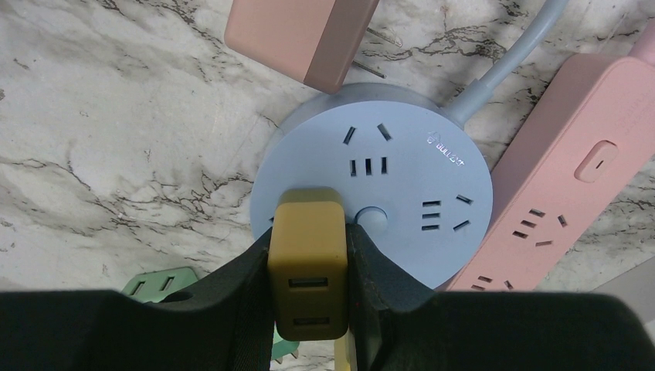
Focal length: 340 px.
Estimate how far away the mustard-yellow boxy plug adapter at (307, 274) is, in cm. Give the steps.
Actual size ≈ 5.6 cm
Opposite edges: (307, 189), (307, 340)
Size in pixels = 340 - 189 = 151 px
Depth = focal length × actual size / size in pixels = 340 × 5.6 / 151 = 12.6 cm
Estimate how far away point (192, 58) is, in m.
0.142
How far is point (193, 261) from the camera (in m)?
0.195
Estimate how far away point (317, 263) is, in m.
0.105
